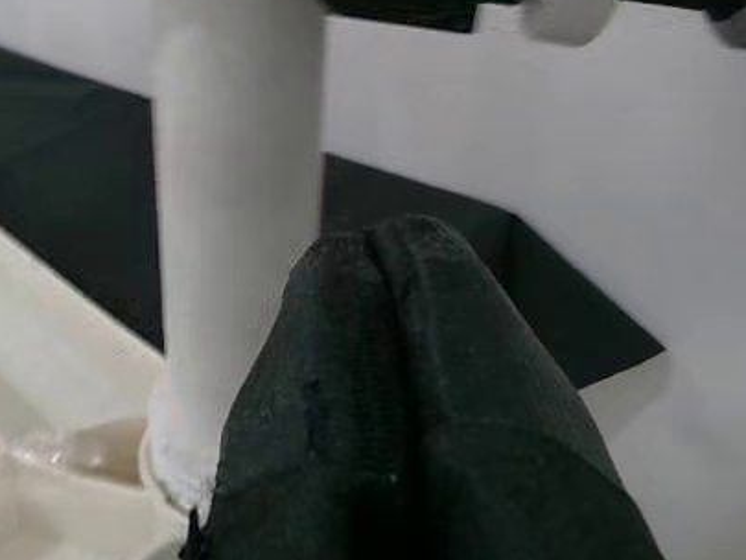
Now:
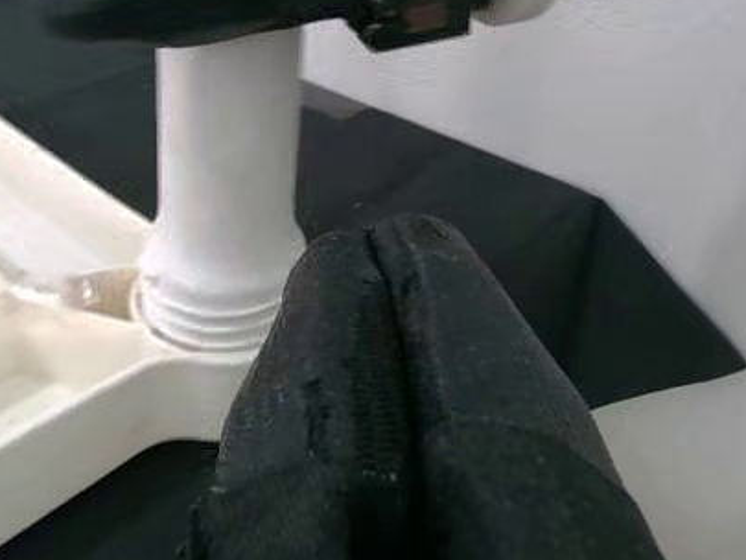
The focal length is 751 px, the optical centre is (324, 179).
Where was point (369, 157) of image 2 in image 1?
[337, 207]
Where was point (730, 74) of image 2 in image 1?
[669, 107]
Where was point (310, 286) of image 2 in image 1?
on the gripper
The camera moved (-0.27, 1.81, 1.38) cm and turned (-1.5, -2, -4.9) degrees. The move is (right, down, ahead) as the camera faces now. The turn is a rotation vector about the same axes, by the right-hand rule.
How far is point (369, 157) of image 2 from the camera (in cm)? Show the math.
Same point in image 1: (337, 207)
Lens distortion: small
Without the rotation = (337, 207) rotated by (1.5, 2, 4.9) degrees = (362, 189)
Disparity in y = 189 - 157 = 32 px
Pixels from centre = 189 - 179 = 10 px
Depth = (focal length * move down - pixels from centre * move ahead) / disparity = (751 * 1.81 - 10 * 1.38) / 32 = (1359.31 - 13.8) / 32 = 1345.51 / 32 = 42.0 cm
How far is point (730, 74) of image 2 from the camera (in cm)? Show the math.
Same point in image 1: (669, 107)
Lens distortion: small
Without the rotation = (669, 107) rotated by (1.5, 2, 4.9) degrees = (708, 117)
Disparity in y = 117 - 74 = 43 px
Pixels from centre = 117 - 179 = -62 px
Depth = (focal length * move down - pixels from centre * move ahead) / disparity = (751 * 1.81 - (-62) * 1.38) / 43 = (1359.31 - (-85.56)) / 43 = 1444.87 / 43 = 33.6 cm
